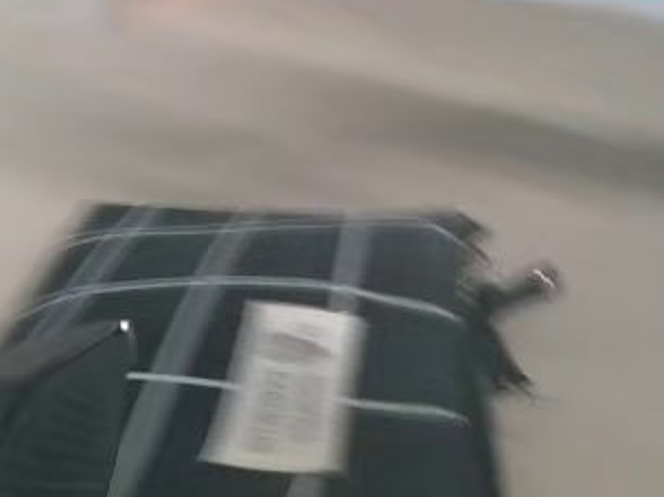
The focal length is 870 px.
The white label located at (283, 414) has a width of 1.1 inches.
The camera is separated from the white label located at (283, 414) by 7.7 inches.
